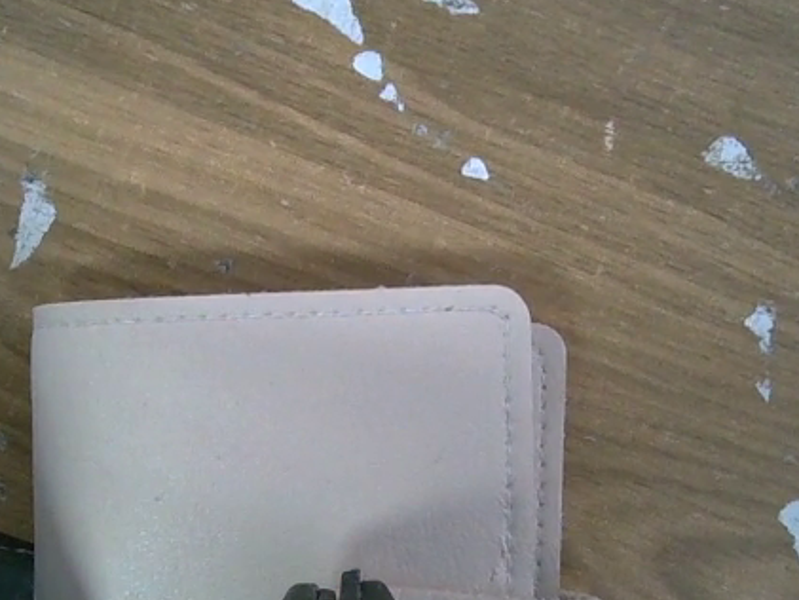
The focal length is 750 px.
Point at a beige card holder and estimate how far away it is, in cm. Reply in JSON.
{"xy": [238, 449], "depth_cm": 10.5}
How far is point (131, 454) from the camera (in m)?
0.11
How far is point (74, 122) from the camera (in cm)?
12.0
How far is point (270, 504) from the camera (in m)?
0.10
